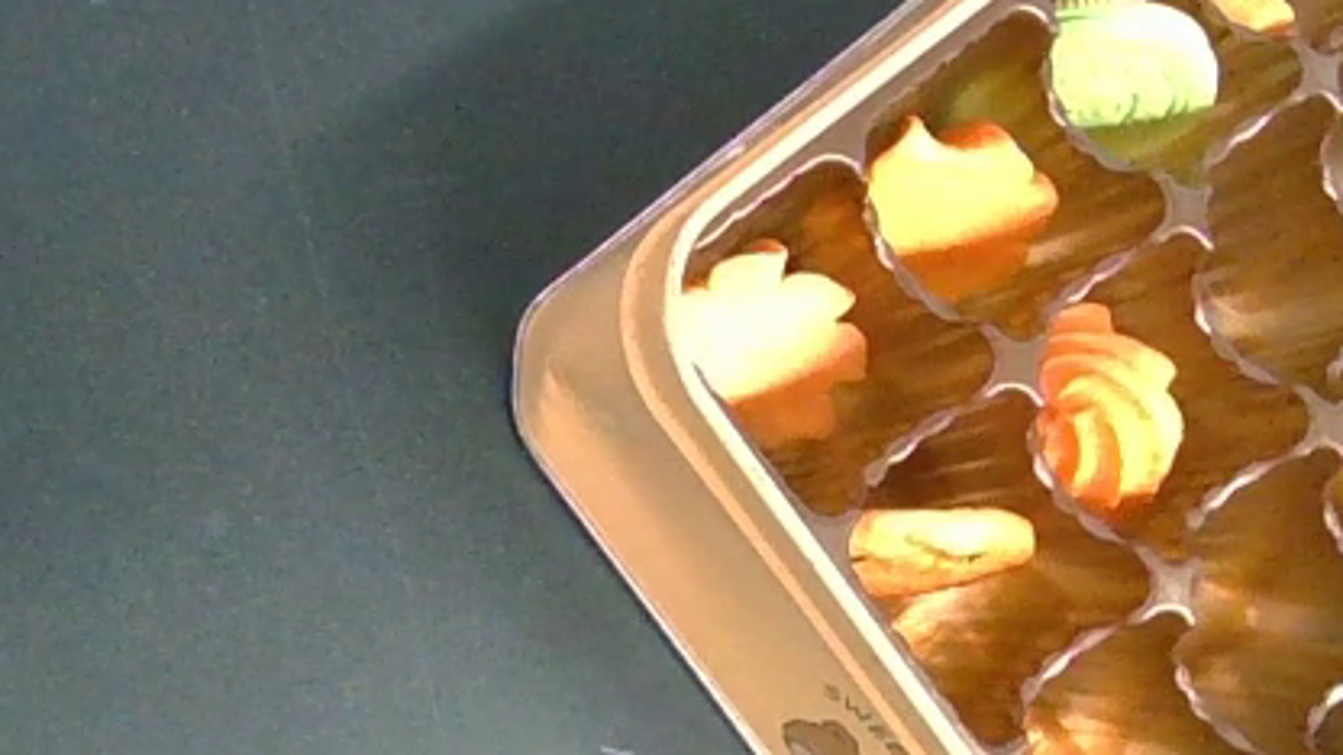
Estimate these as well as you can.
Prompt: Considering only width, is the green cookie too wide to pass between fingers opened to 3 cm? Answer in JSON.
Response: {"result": false}

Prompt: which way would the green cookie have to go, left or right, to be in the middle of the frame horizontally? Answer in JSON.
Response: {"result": "left"}

